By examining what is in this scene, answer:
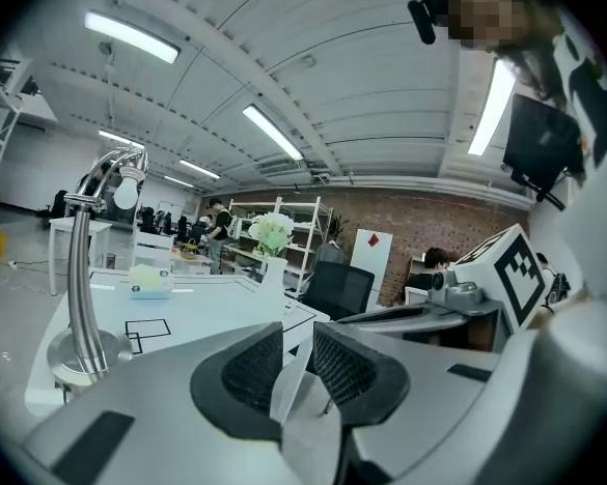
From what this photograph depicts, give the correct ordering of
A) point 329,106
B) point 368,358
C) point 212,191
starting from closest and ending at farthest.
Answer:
point 368,358 < point 329,106 < point 212,191

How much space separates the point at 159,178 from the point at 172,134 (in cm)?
244.8

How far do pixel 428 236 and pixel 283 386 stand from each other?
9.512ft

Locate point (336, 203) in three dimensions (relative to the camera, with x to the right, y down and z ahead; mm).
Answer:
(709, -828, 3259)

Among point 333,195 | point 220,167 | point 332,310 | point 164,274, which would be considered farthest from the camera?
point 220,167

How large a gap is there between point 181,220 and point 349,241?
551.1 centimetres

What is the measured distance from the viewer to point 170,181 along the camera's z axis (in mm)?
4253

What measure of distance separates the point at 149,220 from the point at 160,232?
619 millimetres

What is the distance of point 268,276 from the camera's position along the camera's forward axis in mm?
419

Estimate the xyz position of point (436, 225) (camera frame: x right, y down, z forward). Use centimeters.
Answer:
(226.6, -29.7, 223.8)

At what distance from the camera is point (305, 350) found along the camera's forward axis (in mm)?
563

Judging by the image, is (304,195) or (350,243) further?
(304,195)

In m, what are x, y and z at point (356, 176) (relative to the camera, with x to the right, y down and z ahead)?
(0.972, -1.204, 2.686)

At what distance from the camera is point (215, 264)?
8.883ft

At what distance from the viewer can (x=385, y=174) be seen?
113.92 inches

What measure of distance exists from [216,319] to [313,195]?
3.499 metres

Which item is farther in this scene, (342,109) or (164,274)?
(342,109)

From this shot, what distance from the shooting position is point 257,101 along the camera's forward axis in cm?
171.1

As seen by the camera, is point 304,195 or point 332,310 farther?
point 304,195

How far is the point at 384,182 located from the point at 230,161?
12.288ft

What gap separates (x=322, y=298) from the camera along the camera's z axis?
1180mm

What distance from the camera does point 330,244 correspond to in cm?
267.8

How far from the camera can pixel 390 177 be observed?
2.357m
